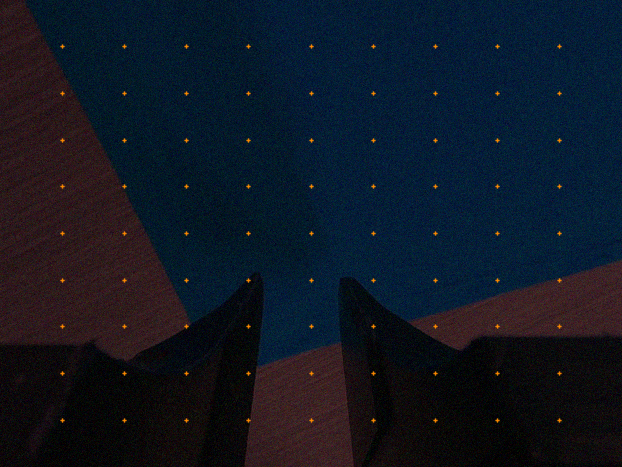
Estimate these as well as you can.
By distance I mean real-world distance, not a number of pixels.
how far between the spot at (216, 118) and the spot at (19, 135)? 70 millimeters
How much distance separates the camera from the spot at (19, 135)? 135 millimeters
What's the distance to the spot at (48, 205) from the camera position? 147 millimeters
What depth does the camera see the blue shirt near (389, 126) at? 152 millimeters
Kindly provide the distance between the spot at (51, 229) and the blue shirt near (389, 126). 141 millimeters
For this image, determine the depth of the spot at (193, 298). 173 millimeters
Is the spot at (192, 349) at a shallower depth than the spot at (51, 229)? yep
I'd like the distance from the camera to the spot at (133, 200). 150 millimeters
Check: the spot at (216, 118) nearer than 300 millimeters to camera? yep
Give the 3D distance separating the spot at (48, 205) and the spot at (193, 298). 68 millimeters
